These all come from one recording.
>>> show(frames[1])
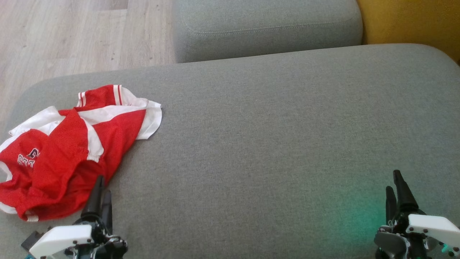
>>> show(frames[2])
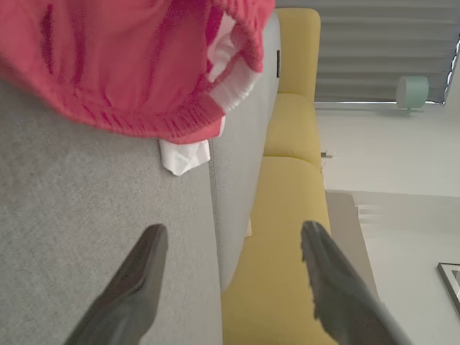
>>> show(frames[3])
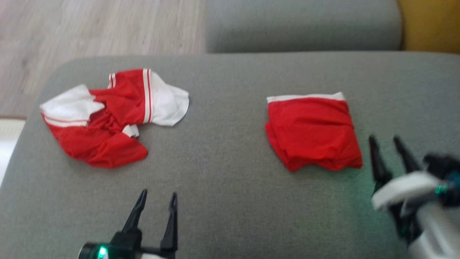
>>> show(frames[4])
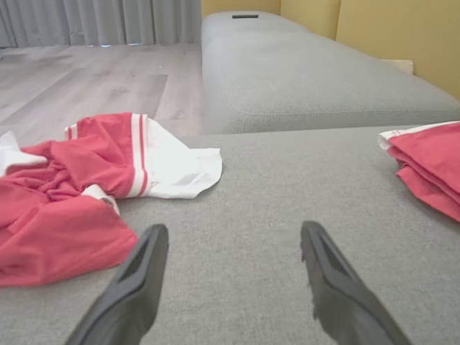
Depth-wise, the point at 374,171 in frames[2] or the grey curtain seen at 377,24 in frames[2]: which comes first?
The point at 374,171 in frames[2].
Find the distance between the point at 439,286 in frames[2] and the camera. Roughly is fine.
Around 1.7 m.
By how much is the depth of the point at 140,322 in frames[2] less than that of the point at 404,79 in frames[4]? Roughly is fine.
0.8 m.
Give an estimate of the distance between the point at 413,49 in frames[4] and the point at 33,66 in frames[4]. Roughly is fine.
Around 2.8 m.
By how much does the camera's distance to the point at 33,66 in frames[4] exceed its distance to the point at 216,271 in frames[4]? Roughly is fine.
Around 2.5 m.
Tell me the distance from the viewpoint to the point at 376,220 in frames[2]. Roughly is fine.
Around 2.1 m.
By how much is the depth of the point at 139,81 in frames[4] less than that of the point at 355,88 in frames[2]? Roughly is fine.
1.5 m.
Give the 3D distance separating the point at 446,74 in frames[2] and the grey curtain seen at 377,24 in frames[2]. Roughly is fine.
Around 0.9 m.
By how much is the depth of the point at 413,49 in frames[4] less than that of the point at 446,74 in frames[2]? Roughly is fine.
2.6 m.
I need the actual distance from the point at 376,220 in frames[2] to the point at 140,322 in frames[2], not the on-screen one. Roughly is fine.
Around 2.3 m.
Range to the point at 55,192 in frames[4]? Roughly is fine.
Around 0.3 m.
